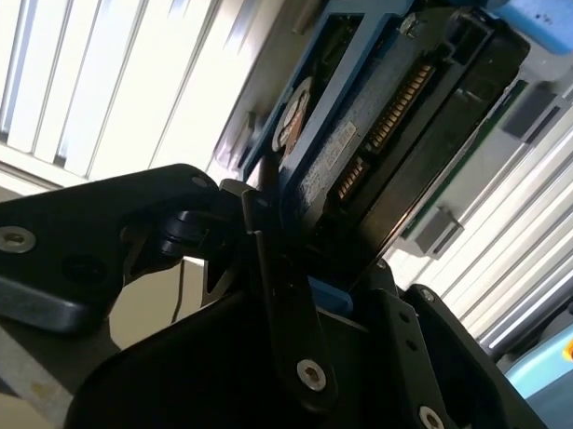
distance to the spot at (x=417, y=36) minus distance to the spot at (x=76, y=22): -0.132 meters
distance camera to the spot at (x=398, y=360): 0.080 meters
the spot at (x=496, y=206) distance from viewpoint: 0.314 meters
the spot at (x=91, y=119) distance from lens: 0.262 meters
